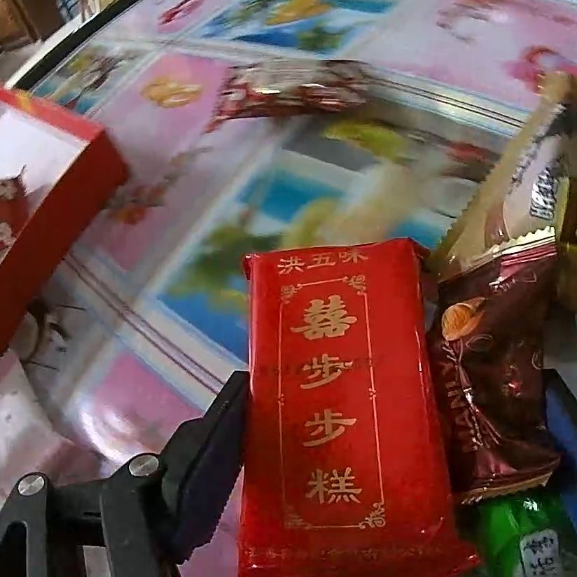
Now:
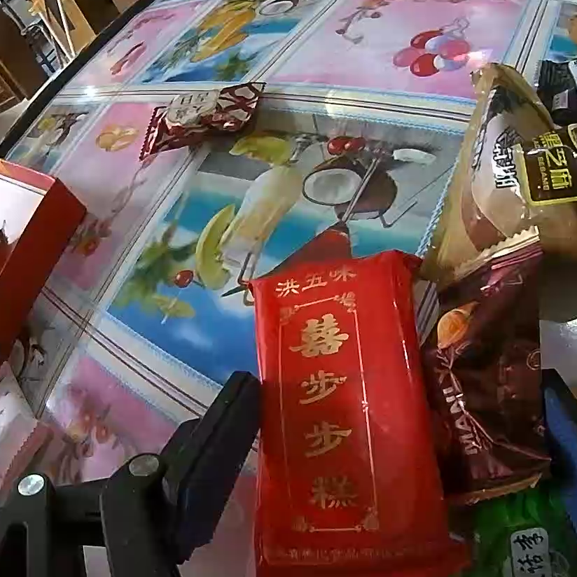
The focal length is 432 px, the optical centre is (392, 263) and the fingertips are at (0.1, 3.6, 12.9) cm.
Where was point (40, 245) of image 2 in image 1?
[71, 204]
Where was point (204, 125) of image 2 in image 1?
[300, 98]
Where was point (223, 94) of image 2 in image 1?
[320, 67]
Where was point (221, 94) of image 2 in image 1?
[319, 67]
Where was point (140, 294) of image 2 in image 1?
[206, 285]
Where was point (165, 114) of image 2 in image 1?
[251, 76]
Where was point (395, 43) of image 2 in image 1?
[508, 52]
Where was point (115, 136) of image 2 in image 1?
[169, 90]
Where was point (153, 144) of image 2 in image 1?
[232, 108]
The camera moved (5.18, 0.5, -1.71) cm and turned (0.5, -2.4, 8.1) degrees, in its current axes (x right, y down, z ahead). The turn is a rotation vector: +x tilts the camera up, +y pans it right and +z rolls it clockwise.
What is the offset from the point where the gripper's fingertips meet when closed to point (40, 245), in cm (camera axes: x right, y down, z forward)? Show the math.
Match in image 1: (71, 204)
Lens distortion: too large to triangulate
Depth by eye ≈ 17.6 cm
Right of the camera ≈ -19.1 cm
Down from the camera ≈ -1.0 cm
Offset = (right, down, depth) - fingertips = (-19.1, -1.0, 17.6) - (0.1, 3.6, 12.9) = (-19.2, -4.6, 4.7) cm
Would the fingertips close on that exact spot? no
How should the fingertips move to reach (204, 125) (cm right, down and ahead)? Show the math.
Match in image 1: (300, 98)
Lens distortion: too large to triangulate
Depth by eye ≈ 19.5 cm
Right of the camera ≈ -9.5 cm
Down from the camera ≈ -7.0 cm
Offset = (right, down, depth) - fingertips = (-9.5, -7.0, 19.5) - (0.1, 3.6, 12.9) = (-9.6, -10.6, 6.6) cm
Would the fingertips close on that exact spot? no
